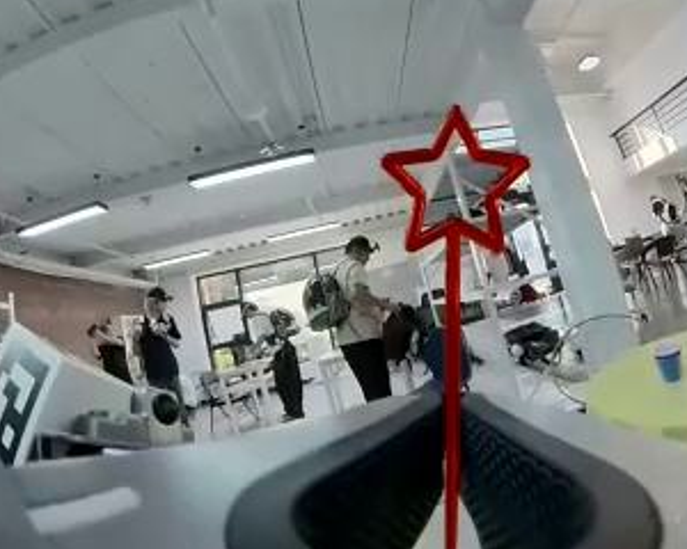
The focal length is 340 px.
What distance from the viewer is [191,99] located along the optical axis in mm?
2502

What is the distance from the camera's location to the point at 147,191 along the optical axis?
353.1cm

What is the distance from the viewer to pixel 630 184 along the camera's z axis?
18.508 feet

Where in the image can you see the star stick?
(452, 330)

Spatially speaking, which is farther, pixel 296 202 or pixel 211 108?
pixel 296 202

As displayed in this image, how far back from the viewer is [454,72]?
2.514 m

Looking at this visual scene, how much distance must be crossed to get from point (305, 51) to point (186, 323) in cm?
537.9

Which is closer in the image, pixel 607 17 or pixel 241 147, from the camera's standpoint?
pixel 241 147

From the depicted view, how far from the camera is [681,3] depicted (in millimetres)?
3178

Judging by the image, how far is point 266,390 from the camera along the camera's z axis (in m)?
4.114

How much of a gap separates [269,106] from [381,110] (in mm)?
1031

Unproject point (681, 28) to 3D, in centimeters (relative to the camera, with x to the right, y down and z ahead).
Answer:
(617.1, -472.4, 347.6)

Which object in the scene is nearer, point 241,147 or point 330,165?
point 241,147

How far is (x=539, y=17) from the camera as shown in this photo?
5123 millimetres

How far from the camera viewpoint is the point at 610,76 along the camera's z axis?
5542mm

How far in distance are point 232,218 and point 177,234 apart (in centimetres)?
86.8

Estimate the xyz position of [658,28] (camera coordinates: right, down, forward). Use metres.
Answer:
(6.025, -4.968, 3.929)

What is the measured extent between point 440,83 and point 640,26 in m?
6.394
